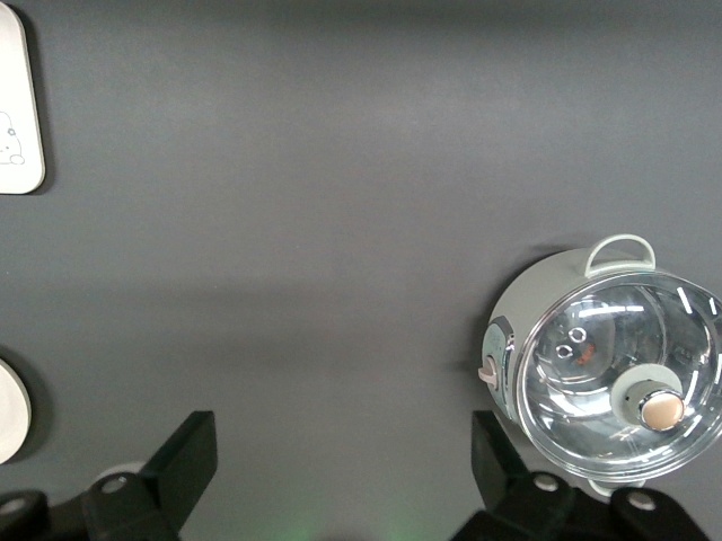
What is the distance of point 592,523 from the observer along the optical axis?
0.10m

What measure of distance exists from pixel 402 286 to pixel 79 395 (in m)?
0.49

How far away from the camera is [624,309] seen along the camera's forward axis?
50.0 cm

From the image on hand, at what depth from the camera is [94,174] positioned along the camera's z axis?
55.1 centimetres

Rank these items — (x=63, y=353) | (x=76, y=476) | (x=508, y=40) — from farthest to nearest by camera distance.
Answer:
(x=76, y=476)
(x=63, y=353)
(x=508, y=40)

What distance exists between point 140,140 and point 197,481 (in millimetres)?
517

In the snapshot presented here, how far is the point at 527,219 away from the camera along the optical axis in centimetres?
55.7

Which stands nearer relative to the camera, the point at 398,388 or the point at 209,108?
the point at 209,108

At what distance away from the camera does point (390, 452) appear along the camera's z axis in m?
0.64

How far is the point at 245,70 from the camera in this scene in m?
0.52

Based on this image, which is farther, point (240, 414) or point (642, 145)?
point (240, 414)

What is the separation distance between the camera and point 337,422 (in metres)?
0.63

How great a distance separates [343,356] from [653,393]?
1.178ft

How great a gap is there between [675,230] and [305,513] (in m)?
0.66

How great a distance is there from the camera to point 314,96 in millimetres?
527

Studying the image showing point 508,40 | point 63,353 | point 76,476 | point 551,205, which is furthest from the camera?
point 76,476

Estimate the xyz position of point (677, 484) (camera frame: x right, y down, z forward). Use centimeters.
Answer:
(47.1, 31.9, 65.0)

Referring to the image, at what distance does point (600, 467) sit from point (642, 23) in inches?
20.22

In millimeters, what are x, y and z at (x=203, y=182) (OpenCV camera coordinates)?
(-203, -114, 551)

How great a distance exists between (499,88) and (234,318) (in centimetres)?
44.8

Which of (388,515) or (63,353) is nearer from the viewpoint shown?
(63,353)

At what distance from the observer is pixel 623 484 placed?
0.56 m

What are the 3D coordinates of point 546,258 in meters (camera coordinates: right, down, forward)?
(0.228, -0.017, 0.542)
